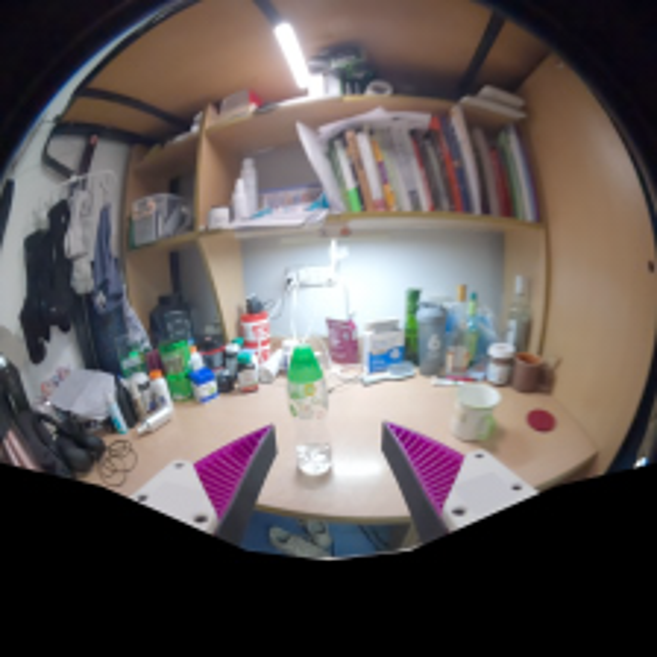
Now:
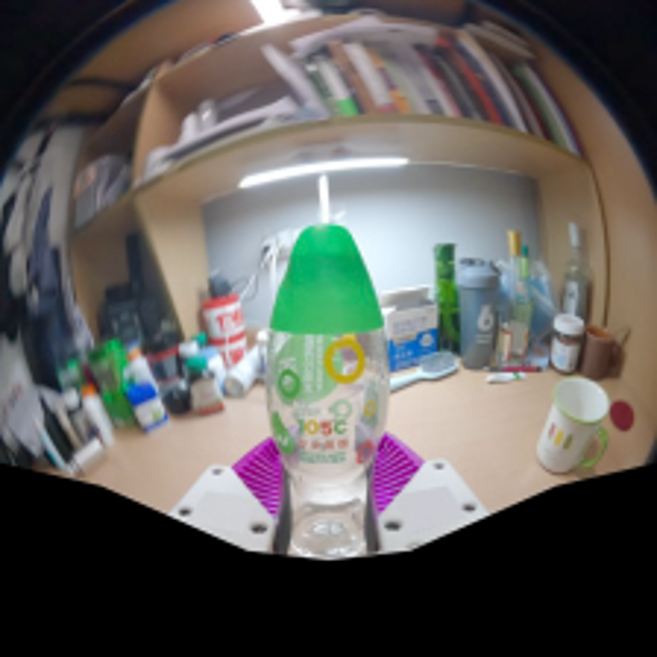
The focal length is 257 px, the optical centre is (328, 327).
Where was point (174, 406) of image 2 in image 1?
[222, 386]
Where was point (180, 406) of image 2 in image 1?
[226, 386]
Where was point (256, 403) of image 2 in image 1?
[279, 386]
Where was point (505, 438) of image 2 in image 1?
[432, 416]
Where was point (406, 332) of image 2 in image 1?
[381, 347]
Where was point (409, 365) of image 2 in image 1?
[381, 369]
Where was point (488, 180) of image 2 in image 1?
[463, 232]
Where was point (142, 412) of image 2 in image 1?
[201, 389]
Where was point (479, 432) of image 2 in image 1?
[415, 411]
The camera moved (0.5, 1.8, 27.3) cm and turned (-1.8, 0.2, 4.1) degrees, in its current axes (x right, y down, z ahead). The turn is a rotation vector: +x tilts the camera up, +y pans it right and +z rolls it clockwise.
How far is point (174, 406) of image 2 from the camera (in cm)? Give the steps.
In image 1: (222, 386)
Lens distortion: too large to triangulate
Depth by eye: about 42.3 cm
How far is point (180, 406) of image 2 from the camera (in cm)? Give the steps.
In image 1: (226, 386)
Lens distortion: too large to triangulate
Depth by eye: about 42.8 cm
